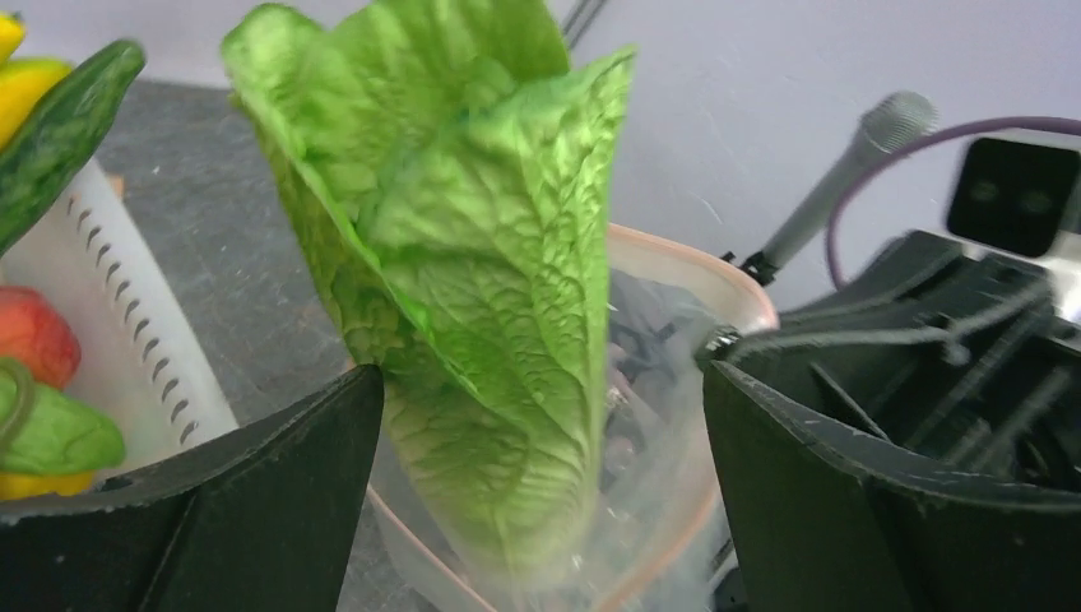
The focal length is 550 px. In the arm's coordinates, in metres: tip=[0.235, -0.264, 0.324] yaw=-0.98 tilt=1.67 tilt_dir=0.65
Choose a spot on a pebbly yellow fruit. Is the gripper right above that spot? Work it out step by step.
Pebbly yellow fruit: at (32, 75)
Going straight down, the gripper lands at: (542, 376)
Offset right in the picture ~ -0.210 m
Offset up in the picture ~ 0.172 m
Picture right, in the arm's axes = (cos(yaw), sin(yaw)) = (cos(-0.98), sin(-0.98)) = (0.557, -0.830)
Picture up, in the arm's axes = (-sin(yaw), cos(yaw)) = (0.830, 0.557)
Move = offset right * picture right + offset up * picture up = -0.210 * (0.557, -0.830) + 0.172 * (0.830, 0.557) = (0.026, 0.270) m
Goal = tip + move = (0.235, -0.264) + (0.026, 0.270) = (0.261, 0.006) m
Distance to move = sqrt(0.026**2 + 0.270**2) = 0.271 m
Lined up (within 0.02 m)? 0.271 >= 0.02, so no
